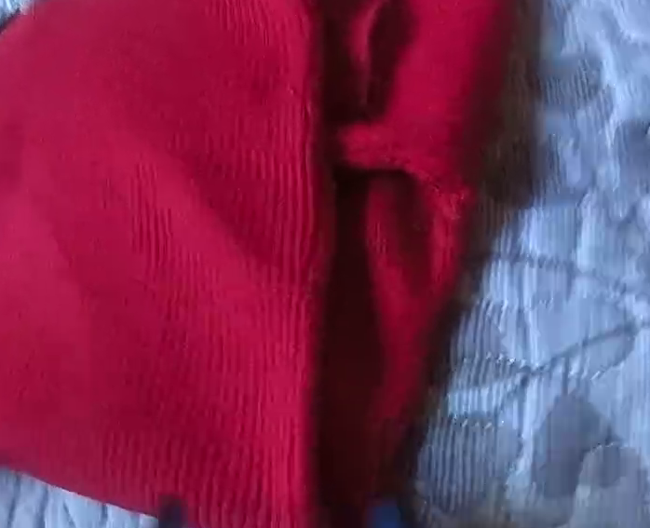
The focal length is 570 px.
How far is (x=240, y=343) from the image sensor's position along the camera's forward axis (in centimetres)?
14.4

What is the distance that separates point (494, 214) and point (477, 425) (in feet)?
0.179

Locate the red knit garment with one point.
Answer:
(111,228)

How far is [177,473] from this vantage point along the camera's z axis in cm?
13.9

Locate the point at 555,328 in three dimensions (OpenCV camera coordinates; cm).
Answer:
(5.5, 1.3, 12.8)

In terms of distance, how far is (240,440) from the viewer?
0.445 ft

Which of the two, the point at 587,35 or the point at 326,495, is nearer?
the point at 326,495

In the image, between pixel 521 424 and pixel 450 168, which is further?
pixel 450 168

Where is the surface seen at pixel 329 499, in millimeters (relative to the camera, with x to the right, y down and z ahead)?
(1, 55, 127)

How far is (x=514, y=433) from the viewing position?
0.124m

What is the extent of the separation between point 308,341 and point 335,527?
4.5cm

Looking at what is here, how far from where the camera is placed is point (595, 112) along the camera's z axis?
14.3cm

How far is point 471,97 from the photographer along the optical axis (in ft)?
0.495

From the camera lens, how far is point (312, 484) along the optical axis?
0.125m

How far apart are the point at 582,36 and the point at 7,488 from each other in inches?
10.41

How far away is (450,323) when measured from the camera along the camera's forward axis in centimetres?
14.1

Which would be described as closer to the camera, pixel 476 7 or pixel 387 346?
pixel 387 346

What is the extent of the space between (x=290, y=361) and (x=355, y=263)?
0.100ft
